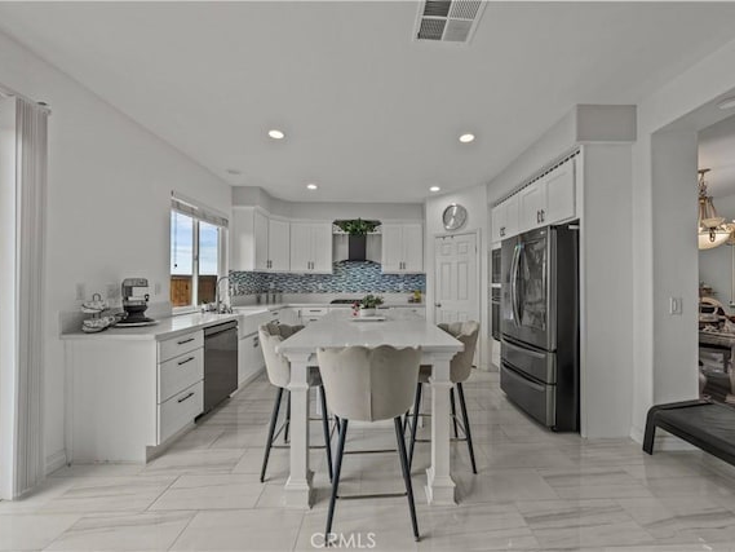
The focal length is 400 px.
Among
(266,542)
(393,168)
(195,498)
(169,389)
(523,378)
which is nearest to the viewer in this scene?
(266,542)

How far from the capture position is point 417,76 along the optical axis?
2.61 m

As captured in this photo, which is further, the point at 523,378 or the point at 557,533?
the point at 523,378

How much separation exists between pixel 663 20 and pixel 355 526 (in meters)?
2.99

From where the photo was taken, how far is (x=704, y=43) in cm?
219

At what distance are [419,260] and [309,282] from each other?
6.33 feet

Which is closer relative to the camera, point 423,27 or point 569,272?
point 423,27

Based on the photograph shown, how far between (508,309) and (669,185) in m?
1.69

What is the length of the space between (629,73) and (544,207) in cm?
137

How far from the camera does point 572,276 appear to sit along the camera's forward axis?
10.3 ft

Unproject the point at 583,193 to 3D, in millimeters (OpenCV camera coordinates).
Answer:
(1662, -636, 3033)

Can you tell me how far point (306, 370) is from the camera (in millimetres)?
2240

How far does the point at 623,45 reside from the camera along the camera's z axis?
2221 mm

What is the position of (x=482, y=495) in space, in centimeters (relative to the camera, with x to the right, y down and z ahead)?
(65, 124, 225)

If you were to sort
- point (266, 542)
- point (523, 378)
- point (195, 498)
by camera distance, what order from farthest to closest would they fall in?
1. point (523, 378)
2. point (195, 498)
3. point (266, 542)

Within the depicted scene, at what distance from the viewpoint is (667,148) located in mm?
2822

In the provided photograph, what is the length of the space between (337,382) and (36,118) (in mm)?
2307

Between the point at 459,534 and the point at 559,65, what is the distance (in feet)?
8.81

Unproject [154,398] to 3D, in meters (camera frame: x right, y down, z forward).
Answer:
(-1.42, 0.82, 2.76)

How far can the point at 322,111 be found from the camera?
3.18m

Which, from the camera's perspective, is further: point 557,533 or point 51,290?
point 51,290

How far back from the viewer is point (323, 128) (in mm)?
3528

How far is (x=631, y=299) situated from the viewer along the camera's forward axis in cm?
303
